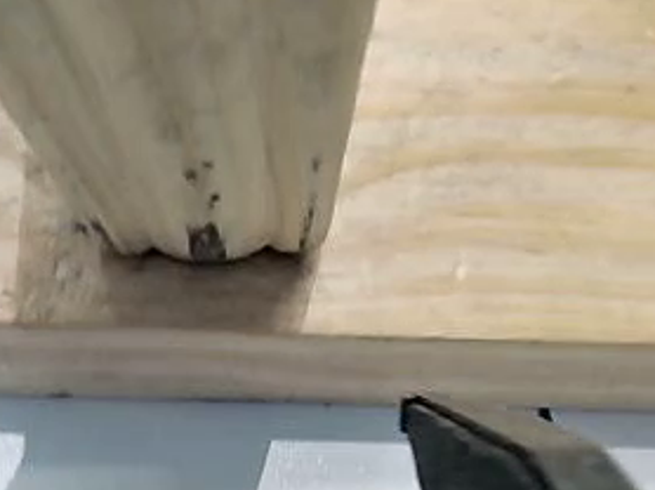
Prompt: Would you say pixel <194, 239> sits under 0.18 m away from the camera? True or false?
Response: true

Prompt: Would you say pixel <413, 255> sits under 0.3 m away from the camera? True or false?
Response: true

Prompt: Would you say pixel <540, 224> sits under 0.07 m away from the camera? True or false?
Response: false

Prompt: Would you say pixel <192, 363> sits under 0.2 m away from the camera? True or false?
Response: true

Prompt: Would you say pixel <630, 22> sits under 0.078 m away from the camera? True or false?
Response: false

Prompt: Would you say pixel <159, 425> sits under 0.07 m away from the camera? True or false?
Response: false

